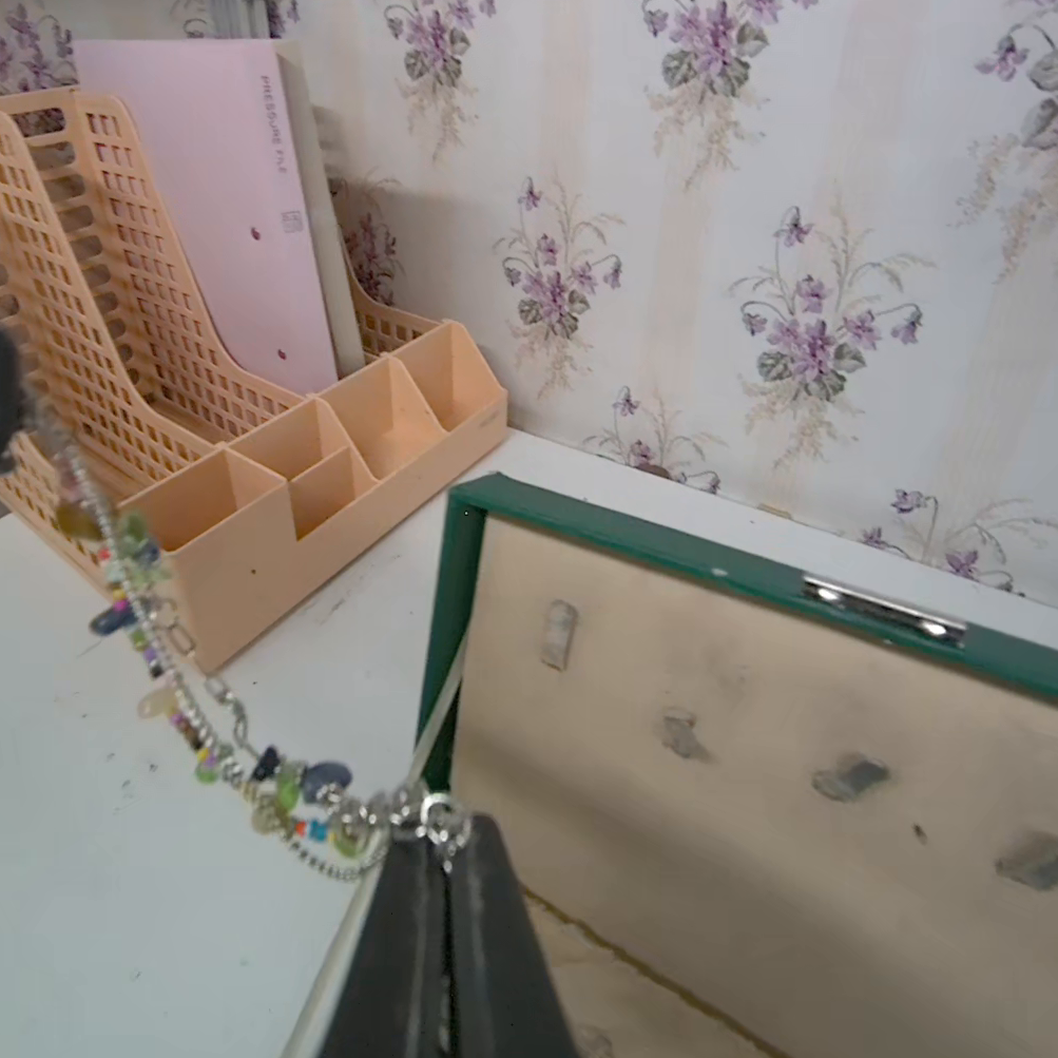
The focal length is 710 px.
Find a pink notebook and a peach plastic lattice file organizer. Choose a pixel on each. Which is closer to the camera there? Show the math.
Pink notebook: pixel (204, 90), depth ≈ 45.5 cm
Peach plastic lattice file organizer: pixel (6, 195), depth ≈ 52.3 cm
Comparison: 45.5 < 52.3
Closer: pink notebook
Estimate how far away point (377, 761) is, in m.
0.378
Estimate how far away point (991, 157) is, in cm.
41.4
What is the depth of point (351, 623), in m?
0.458
